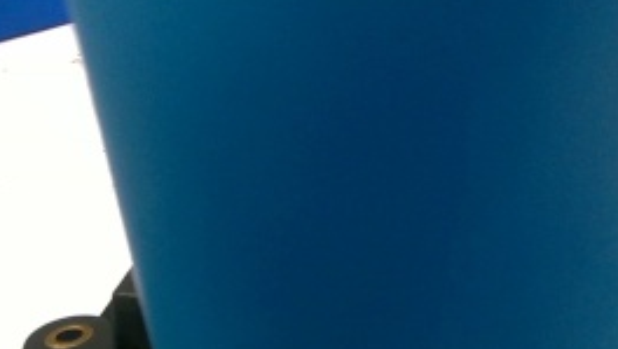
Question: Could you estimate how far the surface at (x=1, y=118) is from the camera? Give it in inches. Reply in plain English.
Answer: The depth of the surface at (x=1, y=118) is 10.6 in.

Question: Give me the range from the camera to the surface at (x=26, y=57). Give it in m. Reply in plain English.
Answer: The surface at (x=26, y=57) sits 0.348 m from the camera.

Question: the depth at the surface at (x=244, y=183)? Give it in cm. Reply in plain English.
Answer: The camera sees the surface at (x=244, y=183) at a depth of 4.3 cm.

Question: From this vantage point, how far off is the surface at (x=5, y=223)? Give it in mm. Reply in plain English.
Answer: The distance from the camera to the surface at (x=5, y=223) is 192 mm.

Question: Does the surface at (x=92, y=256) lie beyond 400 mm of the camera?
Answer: no

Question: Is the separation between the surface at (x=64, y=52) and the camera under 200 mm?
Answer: no

